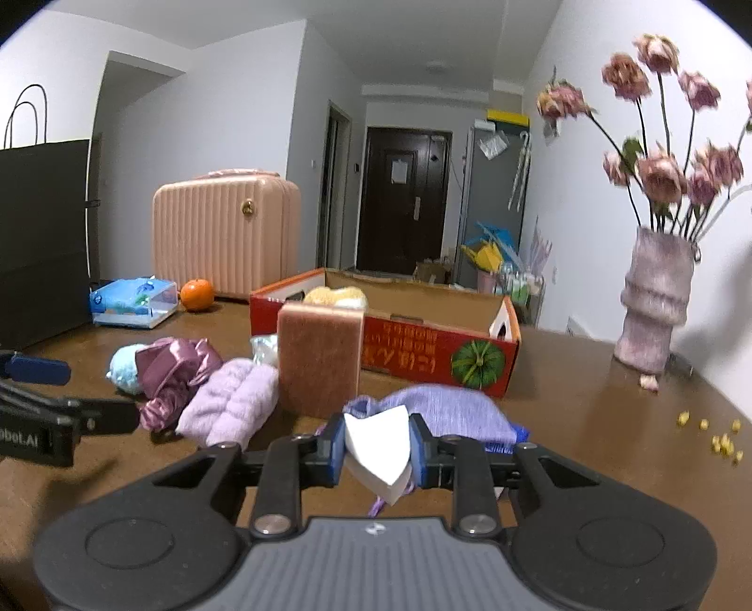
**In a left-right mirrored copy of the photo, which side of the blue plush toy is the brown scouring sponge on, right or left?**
Left.

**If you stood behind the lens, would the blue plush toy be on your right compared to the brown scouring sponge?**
No.

